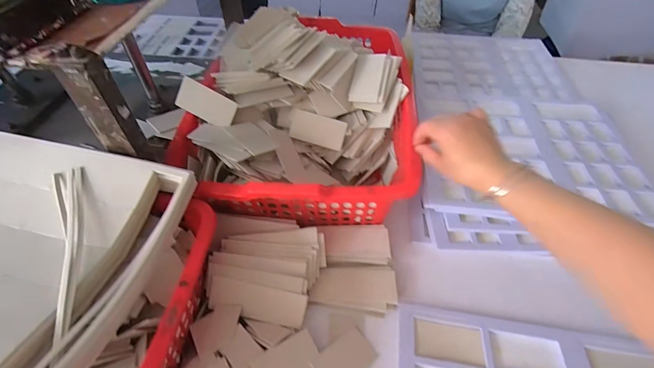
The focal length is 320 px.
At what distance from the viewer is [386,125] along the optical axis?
0.58 m

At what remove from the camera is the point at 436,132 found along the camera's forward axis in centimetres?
39.7

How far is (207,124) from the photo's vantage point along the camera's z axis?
1.819 feet

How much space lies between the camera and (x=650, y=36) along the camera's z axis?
1.28m

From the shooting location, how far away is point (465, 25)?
3.887 feet

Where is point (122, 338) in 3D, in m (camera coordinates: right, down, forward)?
(-0.218, 0.164, 0.342)

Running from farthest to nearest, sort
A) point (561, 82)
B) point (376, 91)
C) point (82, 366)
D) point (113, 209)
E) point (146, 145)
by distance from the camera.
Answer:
point (561, 82) → point (376, 91) → point (146, 145) → point (113, 209) → point (82, 366)

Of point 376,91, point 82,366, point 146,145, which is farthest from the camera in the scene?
point 376,91

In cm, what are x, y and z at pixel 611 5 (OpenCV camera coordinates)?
(119.1, -74.9, 134.3)

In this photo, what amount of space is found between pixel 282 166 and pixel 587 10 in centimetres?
166.8

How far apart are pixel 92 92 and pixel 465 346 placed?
1.933ft

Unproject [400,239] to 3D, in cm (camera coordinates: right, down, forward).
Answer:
(13.7, 10.3, 59.9)

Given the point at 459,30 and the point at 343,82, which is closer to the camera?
the point at 343,82

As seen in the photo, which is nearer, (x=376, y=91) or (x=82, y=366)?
(x=82, y=366)

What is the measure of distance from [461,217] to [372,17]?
181.3 cm

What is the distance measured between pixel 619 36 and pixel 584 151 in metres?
1.13

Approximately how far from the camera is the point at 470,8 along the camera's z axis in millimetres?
1143

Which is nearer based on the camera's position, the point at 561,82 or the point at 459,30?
the point at 561,82

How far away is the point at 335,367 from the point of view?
1.465ft

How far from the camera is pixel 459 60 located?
981 mm

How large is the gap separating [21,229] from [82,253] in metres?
0.10

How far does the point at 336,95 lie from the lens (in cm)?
58.3

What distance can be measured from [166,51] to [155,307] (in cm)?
85.6
